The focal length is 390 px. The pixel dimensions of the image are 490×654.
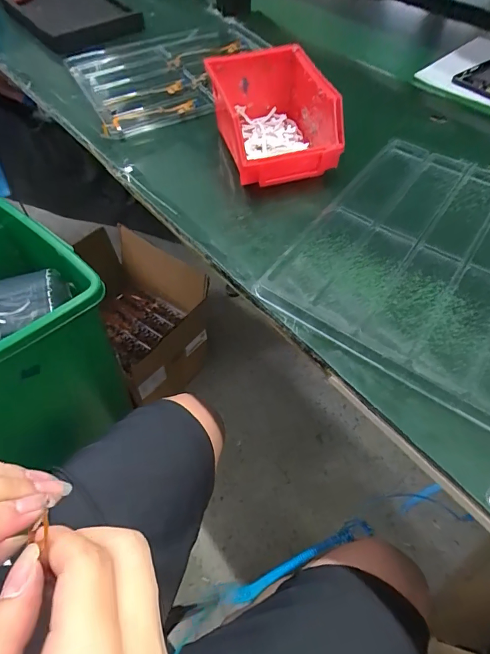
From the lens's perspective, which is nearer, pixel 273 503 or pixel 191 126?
pixel 191 126

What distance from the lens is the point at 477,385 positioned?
279 mm

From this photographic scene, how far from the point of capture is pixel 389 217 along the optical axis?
14.98 inches

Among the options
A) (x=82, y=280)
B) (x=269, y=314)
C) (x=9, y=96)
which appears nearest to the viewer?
(x=269, y=314)

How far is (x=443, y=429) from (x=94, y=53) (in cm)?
70.6

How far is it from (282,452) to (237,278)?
74.4 centimetres

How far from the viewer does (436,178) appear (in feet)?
1.36

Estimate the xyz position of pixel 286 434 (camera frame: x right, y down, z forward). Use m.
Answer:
(0.108, 0.279, 1.008)

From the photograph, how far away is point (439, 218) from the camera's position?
0.38 metres

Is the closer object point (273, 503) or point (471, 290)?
point (471, 290)

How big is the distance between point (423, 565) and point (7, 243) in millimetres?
1077

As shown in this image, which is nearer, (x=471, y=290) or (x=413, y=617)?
(x=471, y=290)

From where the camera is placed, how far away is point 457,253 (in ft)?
1.15

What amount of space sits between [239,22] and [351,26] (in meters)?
0.67

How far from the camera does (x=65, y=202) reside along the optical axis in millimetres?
1081

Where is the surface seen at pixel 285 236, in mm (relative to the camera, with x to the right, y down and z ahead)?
(38, -84, 364)

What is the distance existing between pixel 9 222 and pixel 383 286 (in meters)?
0.64

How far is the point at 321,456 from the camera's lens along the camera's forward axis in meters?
0.98

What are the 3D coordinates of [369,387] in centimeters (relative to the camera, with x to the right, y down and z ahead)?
(8.9, 4.4, 28.0)

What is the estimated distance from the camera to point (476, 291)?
325 mm

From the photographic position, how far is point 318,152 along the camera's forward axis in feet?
1.26

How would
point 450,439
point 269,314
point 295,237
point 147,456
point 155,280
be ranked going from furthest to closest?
1. point 155,280
2. point 147,456
3. point 295,237
4. point 269,314
5. point 450,439

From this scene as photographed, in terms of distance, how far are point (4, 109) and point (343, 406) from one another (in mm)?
1106
